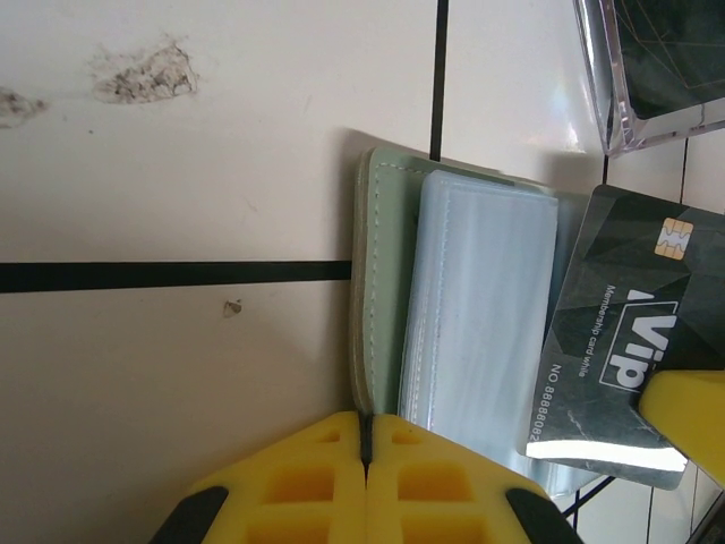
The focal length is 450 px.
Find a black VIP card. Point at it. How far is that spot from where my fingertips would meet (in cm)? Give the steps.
Where the fingertips would meet: at (367, 437), depth ~ 9.4 cm
Black VIP card: at (640, 308), depth ~ 13.2 cm
Forward = object depth - fingertip depth = 13.2 - 9.4 = 3.8 cm
Right of the fingertips ~ 8.2 cm
Down from the fingertips ~ -2.4 cm
Distance = sqrt(forward**2 + right**2 + down**2) = sqrt(3.8**2 + 8.2**2 + (-2.4)**2) = 9.4 cm
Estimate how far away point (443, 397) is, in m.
0.10
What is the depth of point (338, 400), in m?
0.10
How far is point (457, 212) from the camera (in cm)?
9.6
